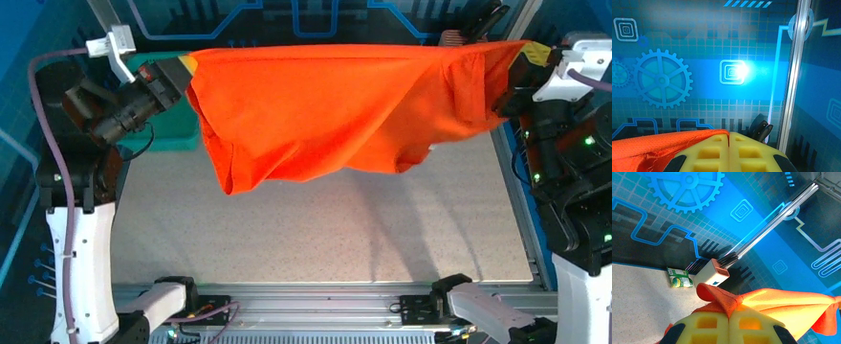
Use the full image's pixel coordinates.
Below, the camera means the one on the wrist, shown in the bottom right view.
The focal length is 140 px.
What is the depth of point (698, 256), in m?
0.886
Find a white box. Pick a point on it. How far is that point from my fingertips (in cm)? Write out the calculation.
Where the fingertips would meet: at (728, 309), depth ≈ 9.3 cm
White box: at (716, 273), depth ≈ 82.4 cm
Forward = object depth - fingertip depth = 82.4 - 9.3 = 73.1 cm
Right of the fingertips ≈ -5.9 cm
Down from the fingertips ≈ 6.1 cm
Total distance = √(forward² + right² + down²) = √(73.1² + (-5.9)² + 6.1²) = 73.6 cm
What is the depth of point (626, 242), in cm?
59.1
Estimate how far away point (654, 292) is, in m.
0.666
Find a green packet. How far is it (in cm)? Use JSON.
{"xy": [679, 277], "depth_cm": 81.8}
